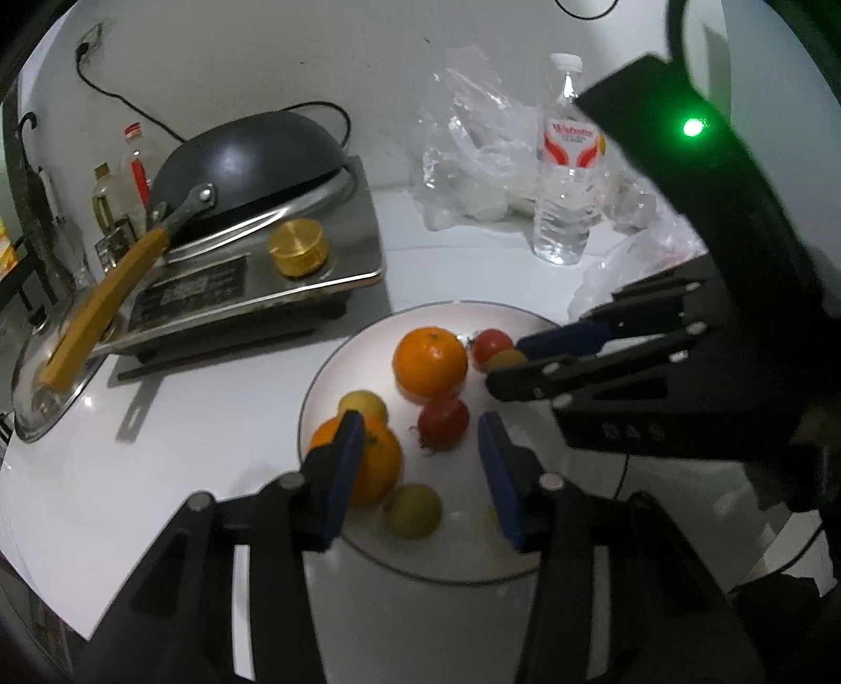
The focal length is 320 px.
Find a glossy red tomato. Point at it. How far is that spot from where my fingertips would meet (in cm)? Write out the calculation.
Where the fingertips would meet: pixel (417, 423), depth ≈ 13.1 cm
Glossy red tomato: pixel (442, 423), depth ≈ 15.7 cm
Forward = object depth − fingertip depth = 15.7 − 13.1 = 2.6 cm
Right of the fingertips ≈ 1.2 cm
Down from the fingertips ≈ 0.7 cm
Total distance = √(forward² + right² + down²) = √(2.6² + 1.2² + 0.7²) = 2.9 cm
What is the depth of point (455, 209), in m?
0.396
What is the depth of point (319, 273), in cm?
20.6
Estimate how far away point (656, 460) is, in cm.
14.6
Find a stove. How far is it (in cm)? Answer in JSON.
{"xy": [217, 295], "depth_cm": 20.2}
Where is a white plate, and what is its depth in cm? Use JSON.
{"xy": [465, 552], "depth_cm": 11.8}
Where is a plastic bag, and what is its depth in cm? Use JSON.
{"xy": [474, 139], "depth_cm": 31.9}
